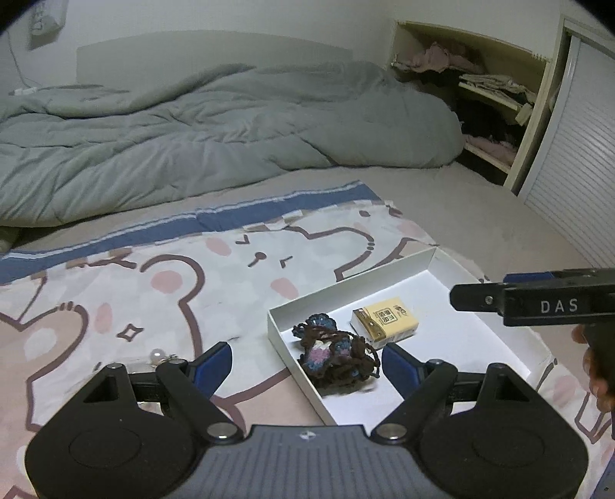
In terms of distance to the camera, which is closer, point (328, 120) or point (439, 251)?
point (439, 251)

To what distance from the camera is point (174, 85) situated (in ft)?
2.186

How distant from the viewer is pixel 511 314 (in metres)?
0.117

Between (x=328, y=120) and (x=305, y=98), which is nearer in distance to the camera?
(x=328, y=120)

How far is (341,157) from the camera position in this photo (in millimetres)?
749

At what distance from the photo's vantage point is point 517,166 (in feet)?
2.661

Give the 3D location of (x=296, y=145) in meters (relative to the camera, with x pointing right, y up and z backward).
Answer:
(-0.026, 0.345, -0.672)

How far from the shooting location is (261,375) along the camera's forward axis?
306 millimetres

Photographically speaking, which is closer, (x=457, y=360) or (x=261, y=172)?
(x=457, y=360)

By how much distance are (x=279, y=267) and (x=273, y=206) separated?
0.595 feet

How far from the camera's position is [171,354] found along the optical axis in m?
0.297

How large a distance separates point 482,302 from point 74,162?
2.285ft

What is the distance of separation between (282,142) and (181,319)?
51.5 centimetres

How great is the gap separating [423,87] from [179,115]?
43.08 inches

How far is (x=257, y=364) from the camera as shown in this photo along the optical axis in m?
0.315

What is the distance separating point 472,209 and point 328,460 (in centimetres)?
87.3

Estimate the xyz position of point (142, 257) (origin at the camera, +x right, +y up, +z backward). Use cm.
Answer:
(-25.0, 3.5, -38.5)

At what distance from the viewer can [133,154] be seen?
0.492 m

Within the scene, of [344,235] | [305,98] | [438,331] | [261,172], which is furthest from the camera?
[305,98]

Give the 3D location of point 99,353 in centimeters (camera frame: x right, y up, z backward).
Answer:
(-25.3, -8.9, -27.4)

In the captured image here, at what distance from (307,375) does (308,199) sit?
41.5 cm

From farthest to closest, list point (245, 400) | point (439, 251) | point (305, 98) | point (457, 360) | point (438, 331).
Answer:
point (305, 98) → point (439, 251) → point (438, 331) → point (457, 360) → point (245, 400)

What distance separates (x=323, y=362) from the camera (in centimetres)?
25.9
